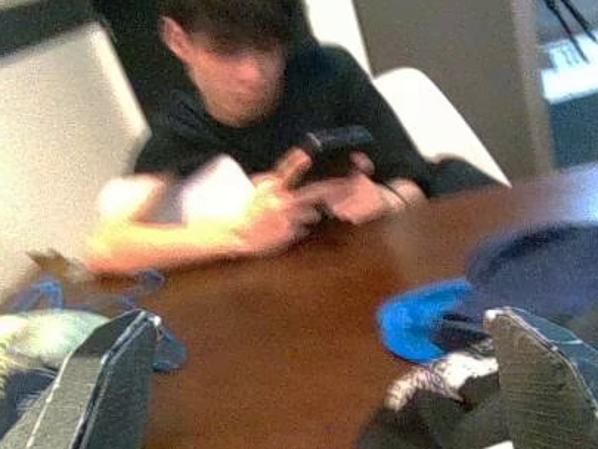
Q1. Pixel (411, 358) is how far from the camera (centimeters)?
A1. Around 48.7 cm

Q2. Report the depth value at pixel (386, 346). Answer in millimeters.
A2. Around 525 mm

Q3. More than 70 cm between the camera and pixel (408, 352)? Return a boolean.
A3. False

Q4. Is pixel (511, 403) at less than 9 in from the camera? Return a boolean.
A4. True

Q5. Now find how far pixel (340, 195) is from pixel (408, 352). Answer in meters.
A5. Around 0.292 m

